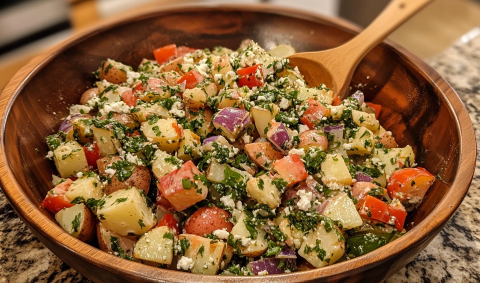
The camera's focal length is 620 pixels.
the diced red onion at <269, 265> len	2.9 cm
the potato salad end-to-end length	27.3 cm
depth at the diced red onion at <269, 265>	39.0 cm
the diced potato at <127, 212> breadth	3.8 cm
